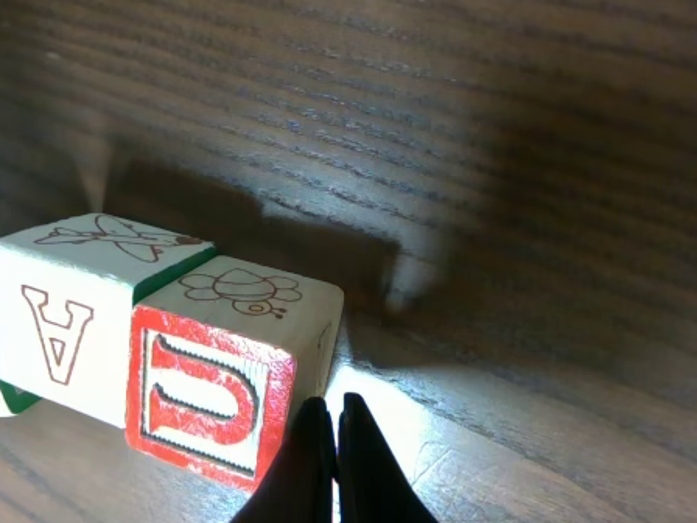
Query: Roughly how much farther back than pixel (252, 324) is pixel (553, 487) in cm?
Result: 2.5 cm
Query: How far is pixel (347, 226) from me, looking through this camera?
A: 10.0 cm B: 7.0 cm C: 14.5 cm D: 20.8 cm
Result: A
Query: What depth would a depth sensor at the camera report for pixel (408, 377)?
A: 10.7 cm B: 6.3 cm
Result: A
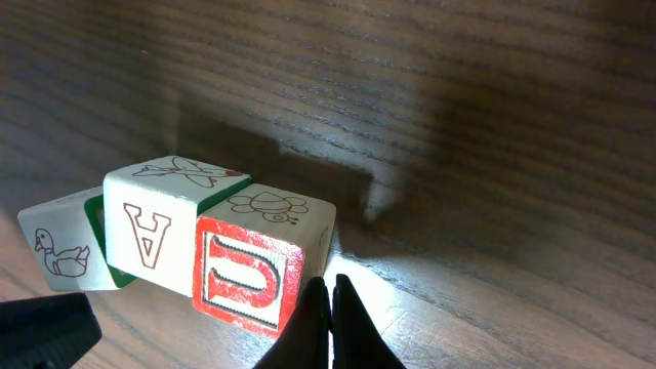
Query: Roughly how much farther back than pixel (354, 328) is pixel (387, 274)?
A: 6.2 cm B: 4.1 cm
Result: B
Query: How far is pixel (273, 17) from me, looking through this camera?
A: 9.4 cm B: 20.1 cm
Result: A
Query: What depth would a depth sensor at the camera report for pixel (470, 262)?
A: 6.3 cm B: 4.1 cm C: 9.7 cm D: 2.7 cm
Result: C
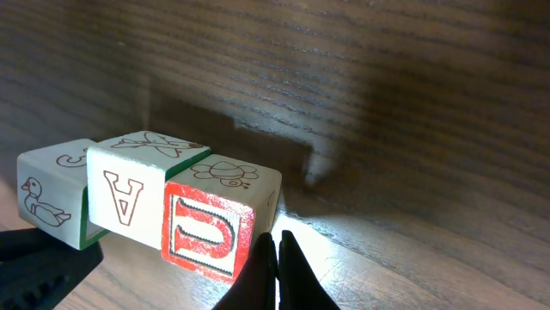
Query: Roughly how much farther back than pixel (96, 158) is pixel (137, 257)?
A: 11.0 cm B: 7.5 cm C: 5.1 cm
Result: C
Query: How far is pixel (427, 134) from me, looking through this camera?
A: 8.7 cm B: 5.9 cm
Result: A
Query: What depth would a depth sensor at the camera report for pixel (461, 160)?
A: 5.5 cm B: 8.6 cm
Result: B
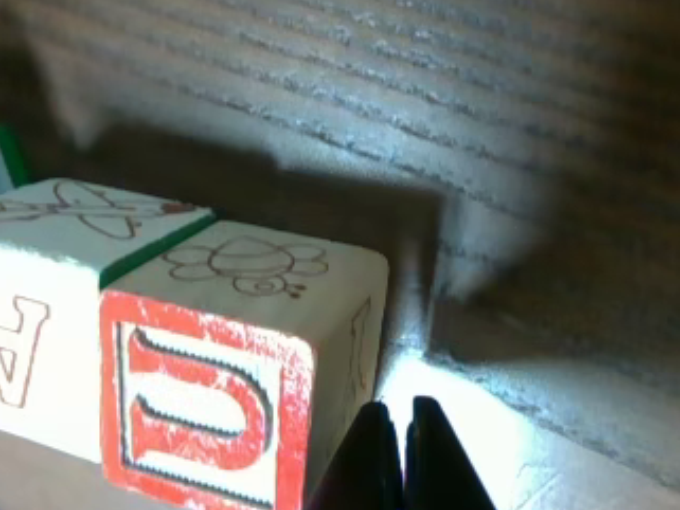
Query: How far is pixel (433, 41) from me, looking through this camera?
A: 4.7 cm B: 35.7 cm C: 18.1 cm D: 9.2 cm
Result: D
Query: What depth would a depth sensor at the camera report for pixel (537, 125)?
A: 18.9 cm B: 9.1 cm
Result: B
